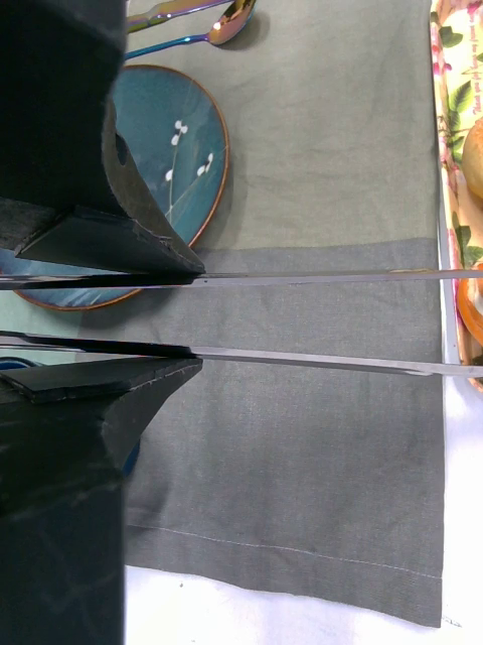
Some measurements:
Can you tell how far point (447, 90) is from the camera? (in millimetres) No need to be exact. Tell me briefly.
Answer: Seen from the camera, point (447, 90) lies at a depth of 275 millimetres.
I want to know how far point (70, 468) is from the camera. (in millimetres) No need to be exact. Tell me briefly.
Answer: The camera sees point (70, 468) at a depth of 35 millimetres.
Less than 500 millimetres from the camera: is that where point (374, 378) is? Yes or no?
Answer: Yes
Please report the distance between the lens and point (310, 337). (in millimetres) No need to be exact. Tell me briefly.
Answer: Relative to the camera, point (310, 337) sits at a depth of 255 millimetres.
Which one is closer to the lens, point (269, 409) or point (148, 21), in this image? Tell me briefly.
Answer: Comparing how far point (269, 409) and point (148, 21) are from the camera, the nearer is point (269, 409).
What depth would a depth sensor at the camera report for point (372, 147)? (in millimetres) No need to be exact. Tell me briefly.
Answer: Point (372, 147) lies at roughly 277 millimetres from the camera.
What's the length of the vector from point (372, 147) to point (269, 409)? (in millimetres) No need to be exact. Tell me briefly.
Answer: The segment joining point (372, 147) and point (269, 409) has a length of 196 millimetres.
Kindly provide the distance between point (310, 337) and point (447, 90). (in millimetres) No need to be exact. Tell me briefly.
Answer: A string stretched from point (310, 337) to point (447, 90) would measure 201 millimetres.
